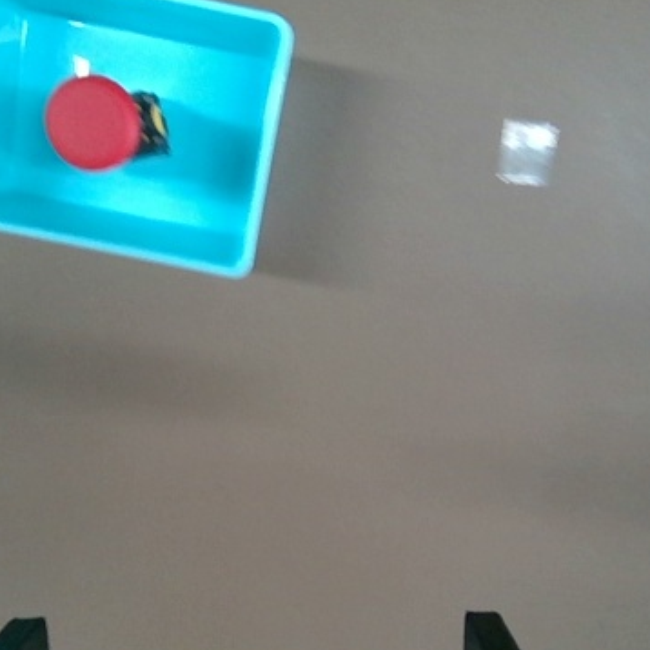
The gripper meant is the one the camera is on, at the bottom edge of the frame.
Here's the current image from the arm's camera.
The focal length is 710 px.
Of the blue bin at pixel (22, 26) and the red cap, which is nearer to your fingertips?
The red cap

